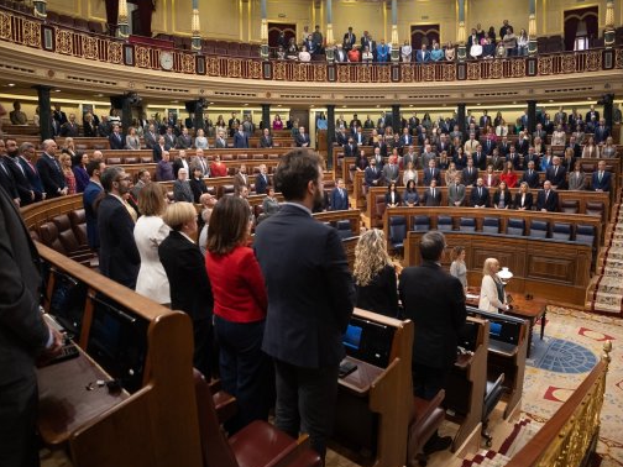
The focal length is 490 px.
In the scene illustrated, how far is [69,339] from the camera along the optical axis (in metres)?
1.81

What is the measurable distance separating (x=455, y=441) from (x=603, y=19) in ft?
55.6

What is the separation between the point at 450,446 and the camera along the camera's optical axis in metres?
3.07

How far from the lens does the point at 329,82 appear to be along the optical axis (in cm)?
1488

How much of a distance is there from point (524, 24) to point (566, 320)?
44.9 feet

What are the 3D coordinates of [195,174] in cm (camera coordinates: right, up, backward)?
(-183, 92, -772)

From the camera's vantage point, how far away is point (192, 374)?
1391 millimetres

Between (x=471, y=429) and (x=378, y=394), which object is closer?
(x=378, y=394)

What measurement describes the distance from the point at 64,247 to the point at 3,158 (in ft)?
3.59

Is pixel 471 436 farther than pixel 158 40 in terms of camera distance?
No

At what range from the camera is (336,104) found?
1512cm

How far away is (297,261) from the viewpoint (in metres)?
1.78

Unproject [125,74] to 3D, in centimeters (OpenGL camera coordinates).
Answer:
(-433, 369, -1137)

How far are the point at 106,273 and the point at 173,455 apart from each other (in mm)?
2039

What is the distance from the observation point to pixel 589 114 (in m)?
13.8

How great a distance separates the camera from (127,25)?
1179cm

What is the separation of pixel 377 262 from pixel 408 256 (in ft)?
18.7

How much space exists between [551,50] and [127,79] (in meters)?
13.2

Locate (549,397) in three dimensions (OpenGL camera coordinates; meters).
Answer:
(2.24, -1.54, -4.63)

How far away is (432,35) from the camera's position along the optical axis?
17988 mm

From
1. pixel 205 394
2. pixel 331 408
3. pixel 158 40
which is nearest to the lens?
pixel 205 394

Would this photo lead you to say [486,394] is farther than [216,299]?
Yes

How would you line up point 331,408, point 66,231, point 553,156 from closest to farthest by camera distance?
point 331,408, point 66,231, point 553,156
